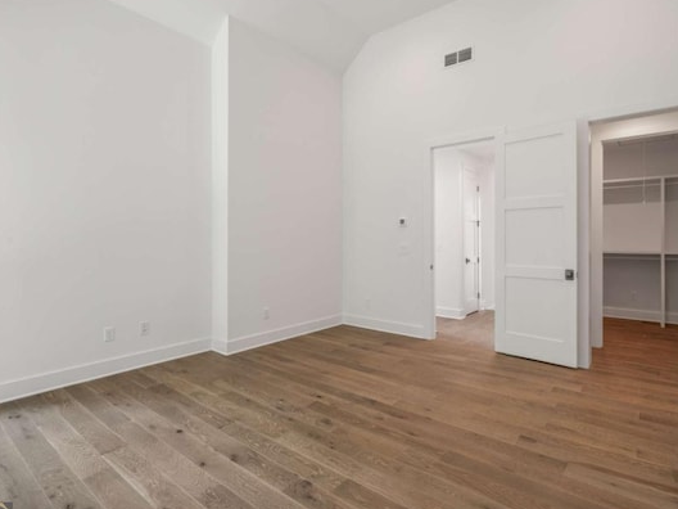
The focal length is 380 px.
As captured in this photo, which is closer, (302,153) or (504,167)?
(504,167)

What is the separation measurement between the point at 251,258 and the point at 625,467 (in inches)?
148

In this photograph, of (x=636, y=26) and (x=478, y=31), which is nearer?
(x=636, y=26)

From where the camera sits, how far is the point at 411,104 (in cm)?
509

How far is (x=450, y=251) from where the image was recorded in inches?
259

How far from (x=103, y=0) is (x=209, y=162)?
5.61 ft

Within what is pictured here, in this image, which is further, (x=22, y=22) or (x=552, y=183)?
(x=552, y=183)

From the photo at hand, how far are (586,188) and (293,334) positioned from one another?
147 inches

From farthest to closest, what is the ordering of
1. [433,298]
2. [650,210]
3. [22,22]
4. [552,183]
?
[650,210] > [433,298] > [552,183] > [22,22]

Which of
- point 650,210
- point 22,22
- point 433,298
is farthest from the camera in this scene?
point 650,210

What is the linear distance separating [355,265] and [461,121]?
7.94ft

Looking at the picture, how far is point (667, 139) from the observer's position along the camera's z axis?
581 cm

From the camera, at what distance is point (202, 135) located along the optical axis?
173 inches

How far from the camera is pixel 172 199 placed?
4139 millimetres

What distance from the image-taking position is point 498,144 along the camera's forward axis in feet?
14.0

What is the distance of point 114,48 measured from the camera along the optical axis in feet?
12.1

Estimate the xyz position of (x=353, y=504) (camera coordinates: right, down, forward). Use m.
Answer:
(0.07, 1.20, 1.85)

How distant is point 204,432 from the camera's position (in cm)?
256

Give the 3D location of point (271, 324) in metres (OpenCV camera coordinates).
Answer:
(-0.84, 0.88, 4.82)

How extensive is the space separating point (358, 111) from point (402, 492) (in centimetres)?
498

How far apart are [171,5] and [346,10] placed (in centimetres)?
212

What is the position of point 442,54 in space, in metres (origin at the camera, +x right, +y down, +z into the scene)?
(1.29, -2.49, 4.79)

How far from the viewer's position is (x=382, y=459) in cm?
222
